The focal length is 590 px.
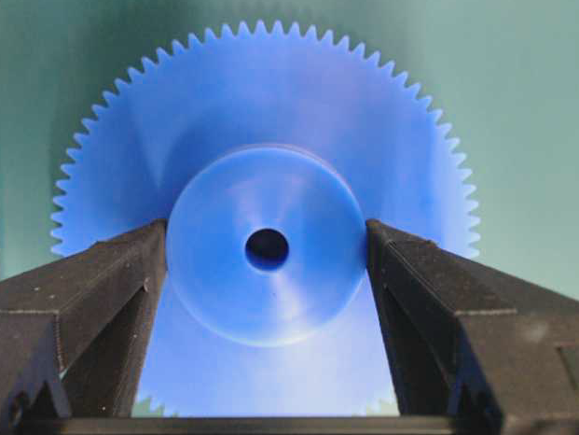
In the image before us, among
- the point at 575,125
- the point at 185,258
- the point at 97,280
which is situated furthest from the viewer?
the point at 575,125

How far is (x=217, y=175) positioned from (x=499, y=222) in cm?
9.9

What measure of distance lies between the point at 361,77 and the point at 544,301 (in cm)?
9.4

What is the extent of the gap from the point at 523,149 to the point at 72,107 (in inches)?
5.66

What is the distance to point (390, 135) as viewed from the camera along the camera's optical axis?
0.590 feet

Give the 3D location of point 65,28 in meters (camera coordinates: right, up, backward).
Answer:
(-0.066, 0.056, -0.173)

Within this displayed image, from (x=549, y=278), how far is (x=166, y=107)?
0.460 ft

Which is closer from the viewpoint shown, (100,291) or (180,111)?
(100,291)

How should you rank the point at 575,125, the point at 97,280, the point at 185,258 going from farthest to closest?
the point at 575,125, the point at 185,258, the point at 97,280

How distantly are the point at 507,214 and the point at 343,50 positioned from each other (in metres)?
0.078

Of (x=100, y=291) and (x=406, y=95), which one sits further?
(x=406, y=95)

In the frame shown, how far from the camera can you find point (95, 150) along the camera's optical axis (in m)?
0.174

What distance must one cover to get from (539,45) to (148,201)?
0.130 m

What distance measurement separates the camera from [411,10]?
18.0cm

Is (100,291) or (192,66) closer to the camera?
(100,291)

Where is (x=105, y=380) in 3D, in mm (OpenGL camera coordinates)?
(-39, -35, -126)

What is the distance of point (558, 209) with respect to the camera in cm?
20.0

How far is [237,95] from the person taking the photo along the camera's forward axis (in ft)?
0.568

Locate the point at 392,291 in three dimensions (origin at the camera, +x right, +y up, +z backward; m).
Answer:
(0.024, -0.018, -0.142)

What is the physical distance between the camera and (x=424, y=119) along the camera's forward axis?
180 millimetres

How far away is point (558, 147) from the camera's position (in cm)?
19.5

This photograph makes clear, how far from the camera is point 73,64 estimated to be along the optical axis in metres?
0.176

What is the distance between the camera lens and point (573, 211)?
201mm
